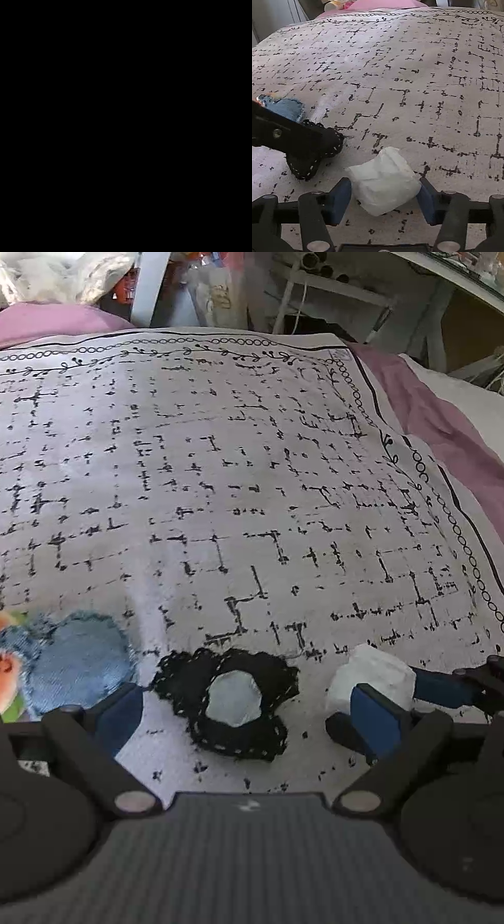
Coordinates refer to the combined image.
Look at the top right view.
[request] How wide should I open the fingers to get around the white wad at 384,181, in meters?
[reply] 0.04 meters
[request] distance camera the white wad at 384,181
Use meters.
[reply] 0.13 meters
